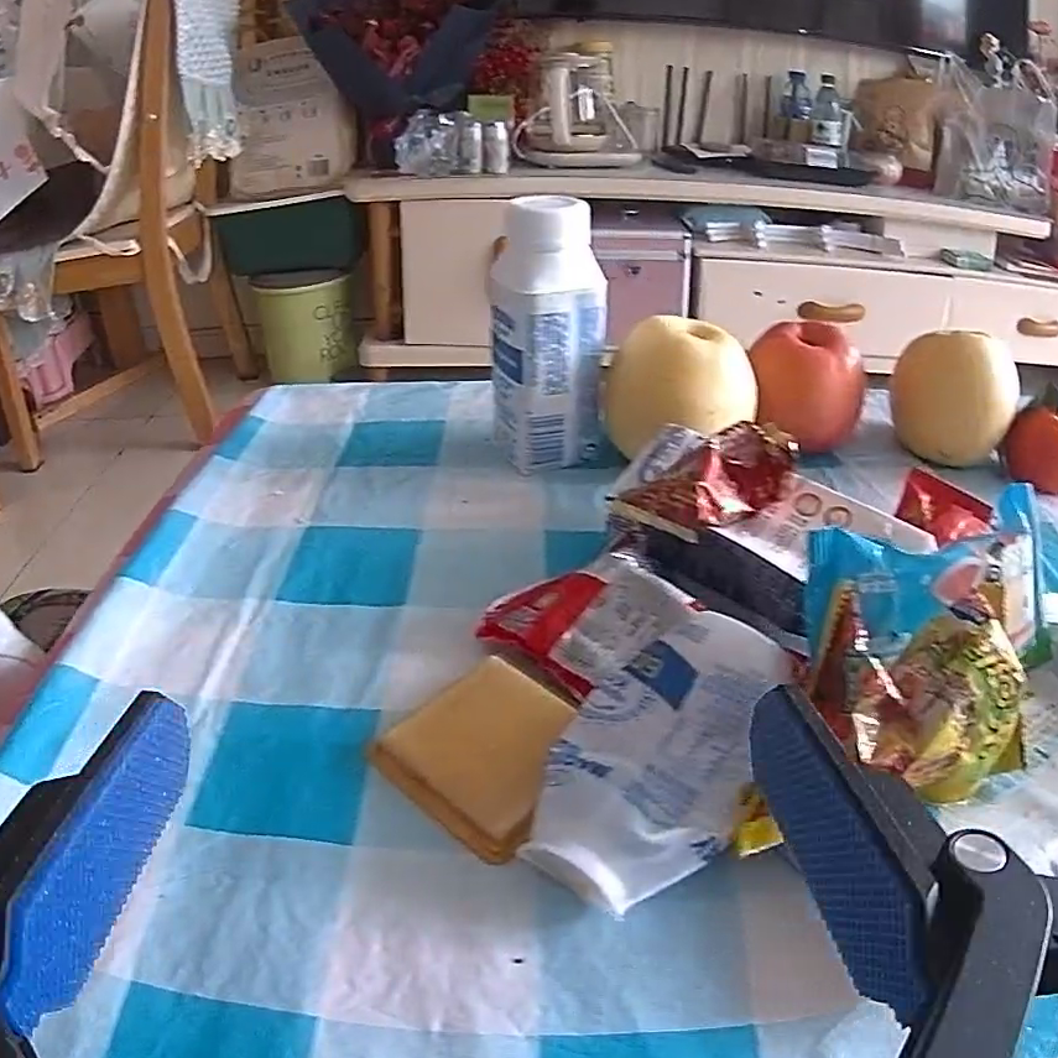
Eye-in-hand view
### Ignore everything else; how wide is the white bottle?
The width of the white bottle is 56 mm.

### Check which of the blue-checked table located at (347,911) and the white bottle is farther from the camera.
Of the blue-checked table and the white bottle, the more distant from the viewpoint is the white bottle.

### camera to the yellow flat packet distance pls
From the look of it, the yellow flat packet is 224 mm from the camera.

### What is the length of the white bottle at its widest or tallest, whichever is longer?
The estimate for the length of the white bottle is 137 mm.

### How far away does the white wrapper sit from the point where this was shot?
From the lens, the white wrapper is about 203 mm away.

